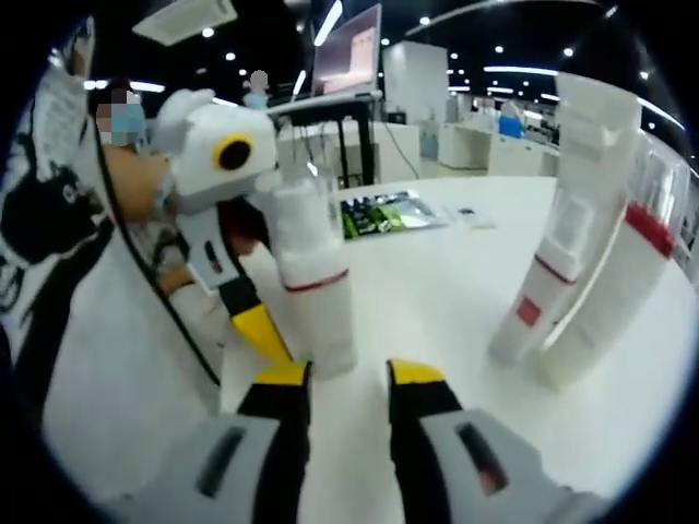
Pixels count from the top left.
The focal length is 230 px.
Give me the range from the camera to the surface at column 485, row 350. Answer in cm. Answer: 14.2 cm
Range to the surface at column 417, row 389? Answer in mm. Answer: 82 mm
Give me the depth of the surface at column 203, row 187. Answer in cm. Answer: 11.6 cm
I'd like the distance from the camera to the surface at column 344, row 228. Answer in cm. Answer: 29.4 cm
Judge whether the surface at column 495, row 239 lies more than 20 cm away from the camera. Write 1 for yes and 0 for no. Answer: 1
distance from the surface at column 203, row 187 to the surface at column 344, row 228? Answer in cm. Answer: 19.7 cm
